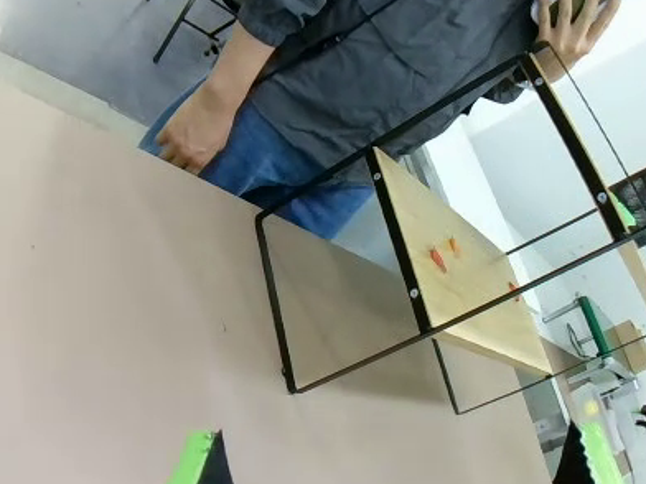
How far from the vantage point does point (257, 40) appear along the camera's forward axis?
1.943ft

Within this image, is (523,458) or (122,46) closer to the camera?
(523,458)

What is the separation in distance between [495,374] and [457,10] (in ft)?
2.39

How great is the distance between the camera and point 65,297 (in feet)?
1.31

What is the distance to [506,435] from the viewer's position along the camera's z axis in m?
1.00

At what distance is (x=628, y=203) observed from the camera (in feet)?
1.81

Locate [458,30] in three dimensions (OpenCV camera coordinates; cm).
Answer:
(15.2, -24.1, 63.6)

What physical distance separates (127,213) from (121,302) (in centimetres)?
9.1

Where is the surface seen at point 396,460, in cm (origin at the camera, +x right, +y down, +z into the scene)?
(8.5, 25.3, 65.8)

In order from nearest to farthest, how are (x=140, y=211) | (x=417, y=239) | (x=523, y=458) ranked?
(x=140, y=211) < (x=417, y=239) < (x=523, y=458)

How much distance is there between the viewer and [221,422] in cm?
46.8

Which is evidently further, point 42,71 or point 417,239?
point 42,71

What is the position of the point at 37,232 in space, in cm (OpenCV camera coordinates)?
(-20.9, -0.9, 40.4)

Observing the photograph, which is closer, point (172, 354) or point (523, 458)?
point (172, 354)

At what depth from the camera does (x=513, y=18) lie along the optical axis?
658 millimetres

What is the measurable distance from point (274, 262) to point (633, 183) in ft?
1.29

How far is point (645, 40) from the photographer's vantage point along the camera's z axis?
6.726 ft

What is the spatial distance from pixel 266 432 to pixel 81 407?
187 millimetres

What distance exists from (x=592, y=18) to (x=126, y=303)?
1.943 feet

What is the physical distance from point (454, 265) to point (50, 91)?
1.27m

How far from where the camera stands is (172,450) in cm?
41.0

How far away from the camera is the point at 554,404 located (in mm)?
1952

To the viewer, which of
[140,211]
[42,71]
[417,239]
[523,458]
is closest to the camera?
[140,211]
